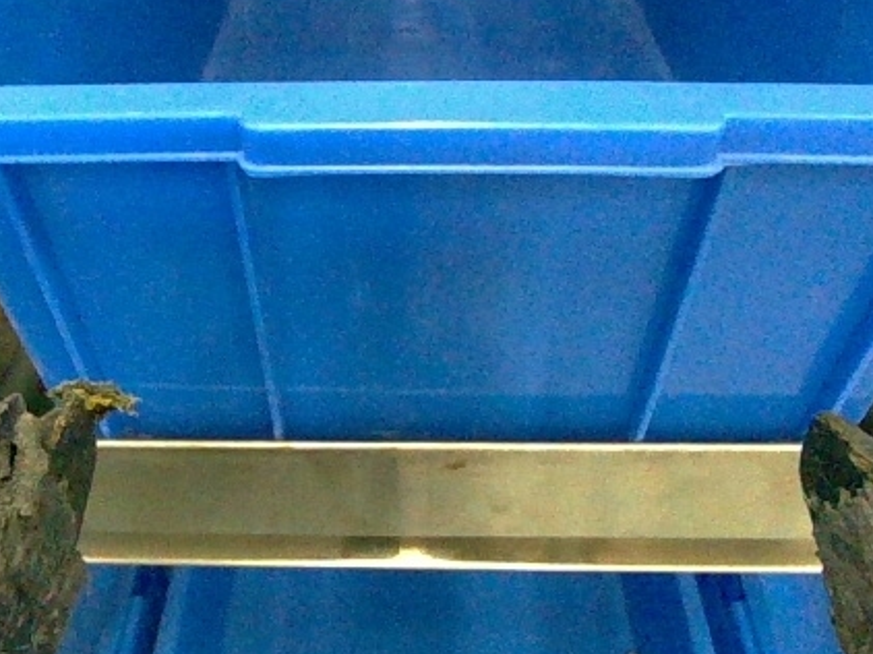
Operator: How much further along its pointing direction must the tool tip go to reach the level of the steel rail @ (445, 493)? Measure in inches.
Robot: 5.2 inches or so.
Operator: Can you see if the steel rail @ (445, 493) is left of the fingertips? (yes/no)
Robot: no
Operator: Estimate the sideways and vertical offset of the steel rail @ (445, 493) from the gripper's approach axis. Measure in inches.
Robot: The gripper should go 0.6 inches right and 6.0 inches down.
